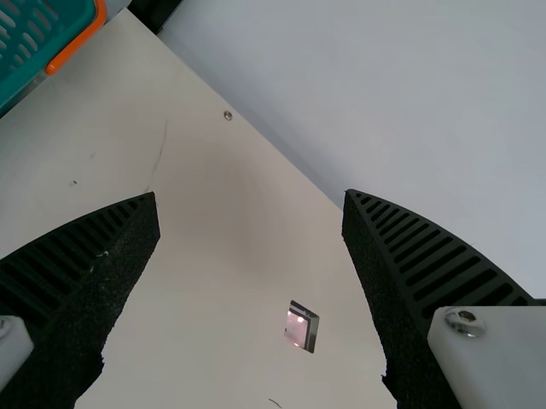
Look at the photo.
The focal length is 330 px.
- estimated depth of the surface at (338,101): 47.1 cm
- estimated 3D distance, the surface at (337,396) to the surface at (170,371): 25.9 cm
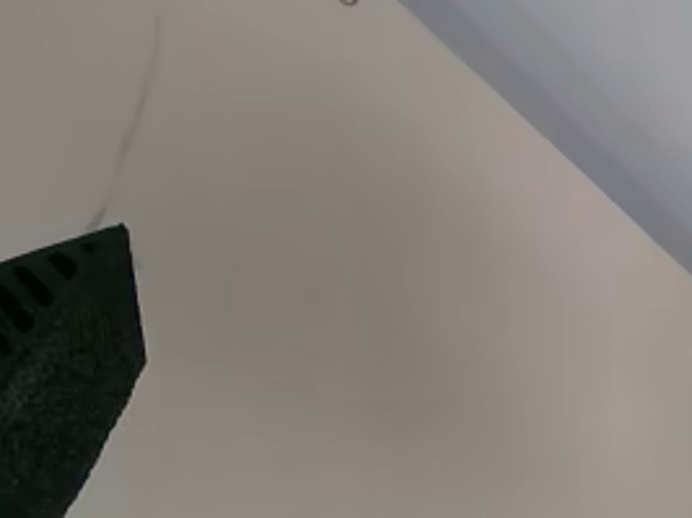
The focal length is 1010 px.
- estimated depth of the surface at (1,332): 11.2 cm
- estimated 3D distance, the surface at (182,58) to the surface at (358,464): 16.8 cm
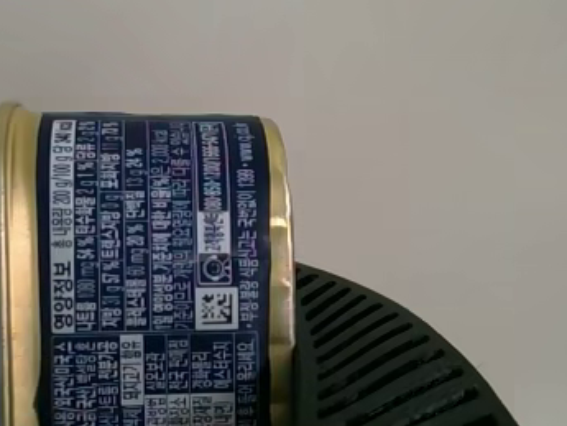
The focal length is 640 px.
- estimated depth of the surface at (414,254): 35.6 cm
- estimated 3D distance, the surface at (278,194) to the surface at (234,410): 3.6 cm
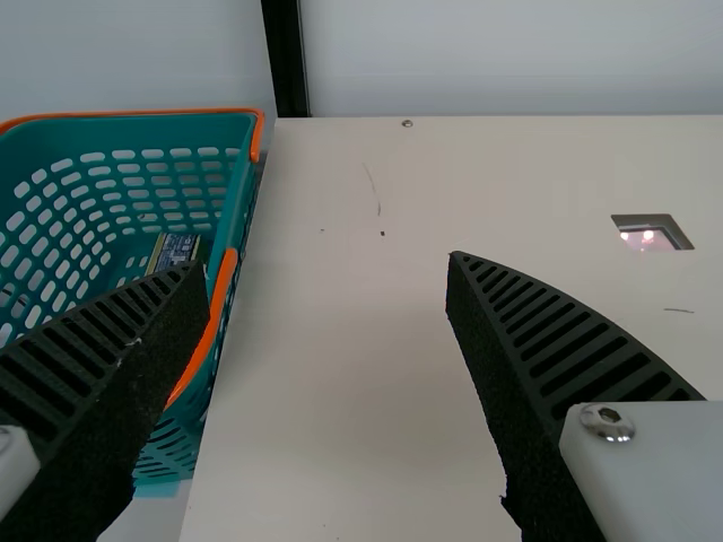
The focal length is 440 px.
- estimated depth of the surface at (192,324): 12.1 cm
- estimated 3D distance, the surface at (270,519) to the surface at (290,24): 47.8 cm
